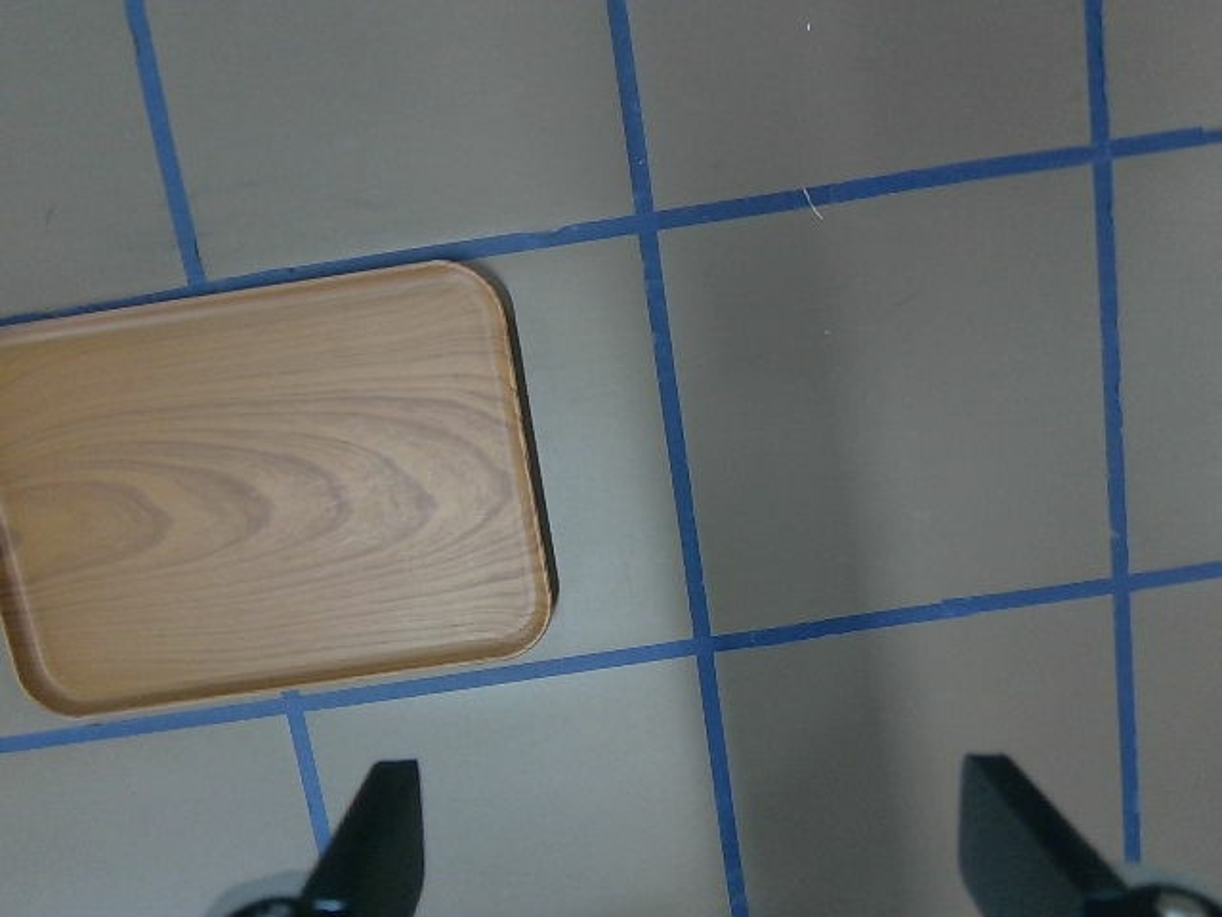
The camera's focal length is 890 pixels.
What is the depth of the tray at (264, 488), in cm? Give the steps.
Real span ≈ 22.3 cm
Opposite edges: (232, 295), (288, 685)
Apparent span = sqrt((288 - 232)^2 + (685 - 295)^2) = 394 px
Distance from the camera = focal length * real span / apparent span = 890 * 22.3 / 394 = 50.4 cm
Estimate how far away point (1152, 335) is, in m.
0.48
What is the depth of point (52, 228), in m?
0.47
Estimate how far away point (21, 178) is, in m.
0.46
